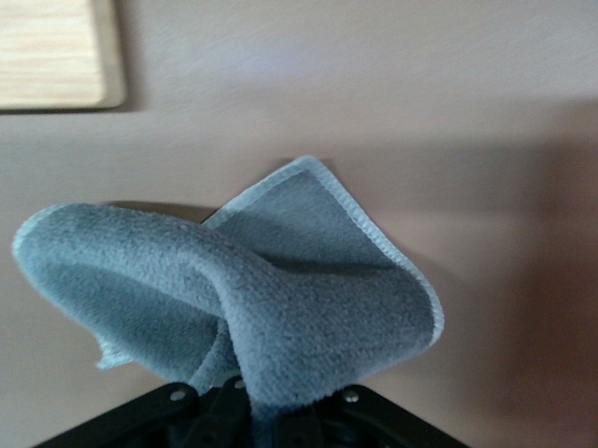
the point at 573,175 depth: 5.9 inches
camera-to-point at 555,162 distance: 5.8 inches
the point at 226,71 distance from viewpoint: 5.7 inches
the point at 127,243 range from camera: 5.5 inches
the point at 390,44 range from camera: 5.5 inches
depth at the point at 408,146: 5.9 inches
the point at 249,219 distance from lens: 6.3 inches
